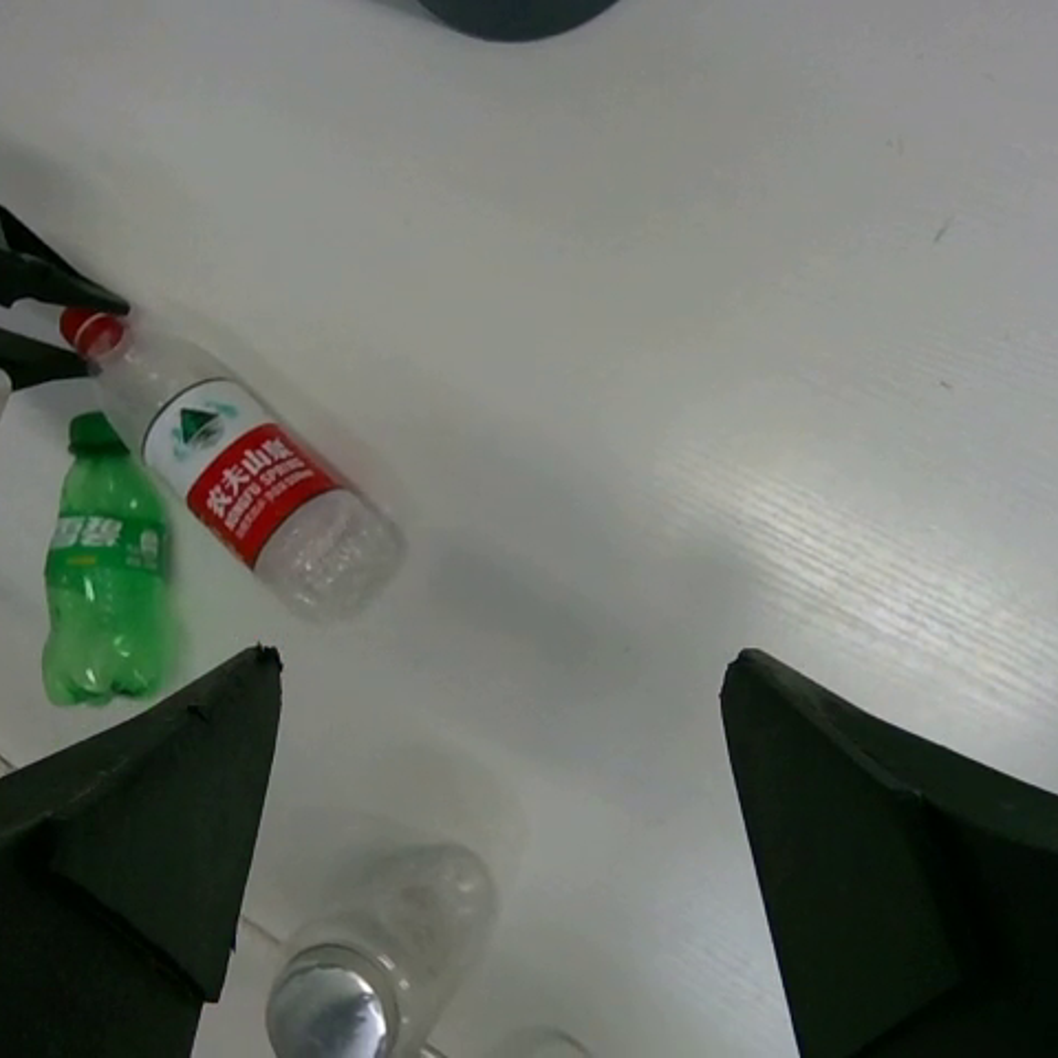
[request] To tow the green bottle at (106, 567) toward the nearer side edge of the picture, do you pull it right?
1) no 2) yes
[reply] 1
[request] If only the right half of the picture were kept, would the red-white label at (263, 474) be cropped out?
1) yes 2) no
[reply] 1
[request] Moving the green bottle at (106, 567) the least distance sideways to touch a side border, which border, left or right, would it touch?
1) left 2) right
[reply] 1
